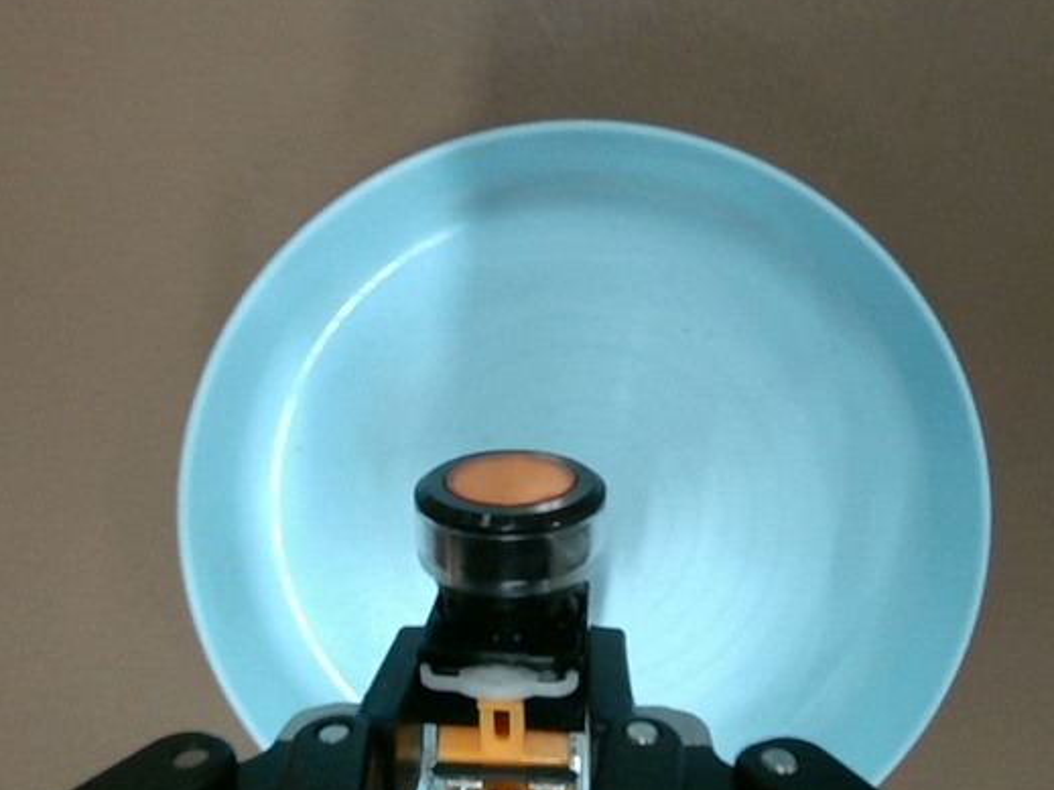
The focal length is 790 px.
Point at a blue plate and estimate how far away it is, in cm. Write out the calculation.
Pixel: (624, 297)
Edge pixels: (192, 417), (985, 467)
Size in pixels = sqrt((985 - 192)^2 + (467 - 417)^2) = 795 px
Physical size: about 18.0 cm
Distance from the camera = focal length * physical size / size in pixels = 790 * 18.0 / 795 = 17.9 cm
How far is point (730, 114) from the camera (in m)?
0.186
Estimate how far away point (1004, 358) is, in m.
0.192
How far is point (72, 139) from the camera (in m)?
0.190
